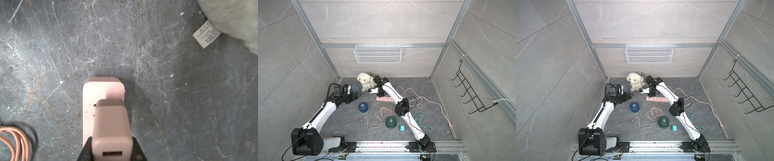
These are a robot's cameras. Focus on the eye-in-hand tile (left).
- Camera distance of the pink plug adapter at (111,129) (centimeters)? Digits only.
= 7.8
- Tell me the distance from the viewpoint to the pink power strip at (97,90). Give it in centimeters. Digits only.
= 11.6
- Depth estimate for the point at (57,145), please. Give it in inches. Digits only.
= 5.8
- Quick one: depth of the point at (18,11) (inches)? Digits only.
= 3.9
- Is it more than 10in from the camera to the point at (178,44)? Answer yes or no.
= no
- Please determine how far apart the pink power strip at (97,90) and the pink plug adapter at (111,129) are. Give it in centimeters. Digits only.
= 4.8
